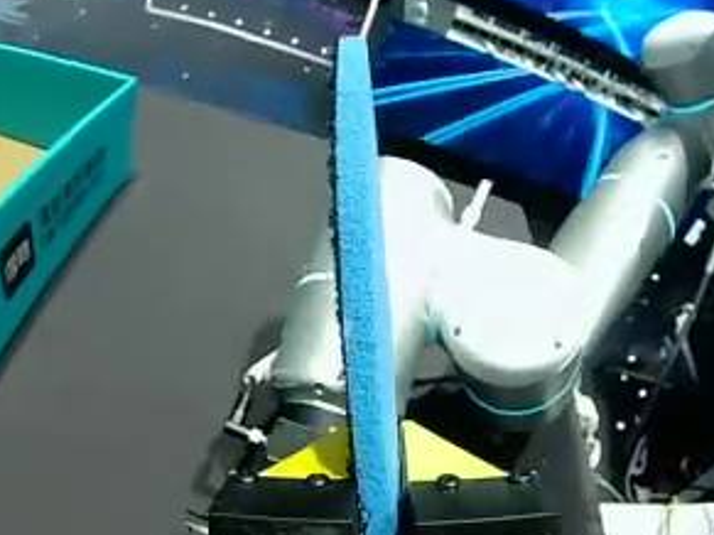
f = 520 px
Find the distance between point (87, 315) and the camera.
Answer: The depth is 0.467 m.
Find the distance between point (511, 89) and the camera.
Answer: The depth is 2.143 m.
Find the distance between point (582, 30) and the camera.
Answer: The depth is 1.919 m.
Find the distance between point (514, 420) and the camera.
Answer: The depth is 0.388 m.
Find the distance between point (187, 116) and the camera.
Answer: The depth is 0.795 m.
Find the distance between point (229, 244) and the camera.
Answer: The depth is 0.610 m.
